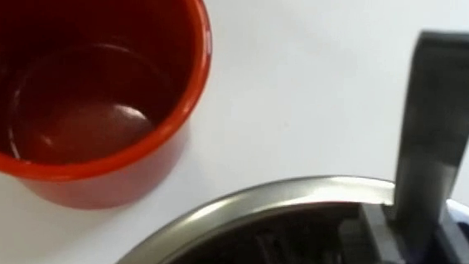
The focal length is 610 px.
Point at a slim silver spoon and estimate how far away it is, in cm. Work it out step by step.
Position in the image: (447, 100)
Opposite edges: (400, 135), (465, 151)
Apparent size = sqrt((465 - 400)^2 + (151 - 135)^2) = 67 px
Physical size: about 1.5 cm
Distance from the camera = focal length * physical size / apparent size = 610 * 1.5 / 67 = 13.7 cm
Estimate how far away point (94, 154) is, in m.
0.265
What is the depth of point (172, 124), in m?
0.193
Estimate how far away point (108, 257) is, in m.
0.257
